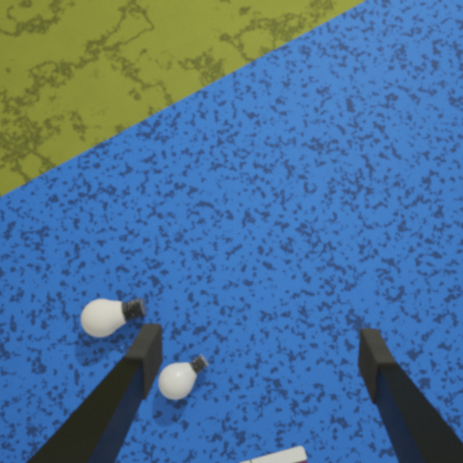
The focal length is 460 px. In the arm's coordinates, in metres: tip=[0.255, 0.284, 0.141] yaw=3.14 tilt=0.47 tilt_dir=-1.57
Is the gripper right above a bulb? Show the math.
Bulb: pixel (180, 377)
Spot straight below the gripper: (261, 345)
Offset right in the picture ≈ -0.061 m
Offset up in the picture ≈ -0.026 m
Picture right, in the arm's axes = (cos(yaw), sin(yaw)) = (cos(3.14), sin(3.14)) = (-1.000, 0.002)
Picture up, in the arm's axes = (-sin(yaw), cos(yaw)) = (-0.002, -1.000)
Move = offset right · picture right + offset up · picture up = -0.061 · (-1.000, 0.002) + (-0.026) · (-0.002, -1.000) = (0.061, 0.026) m
New position = tip + move = (0.255, 0.284) + (0.061, 0.026) = (0.316, 0.310) m
Distance to move = √(0.061² + 0.026²) = 0.066 m
Lined up (within 0.02 m)? 0.066 ≥ 0.02, so no
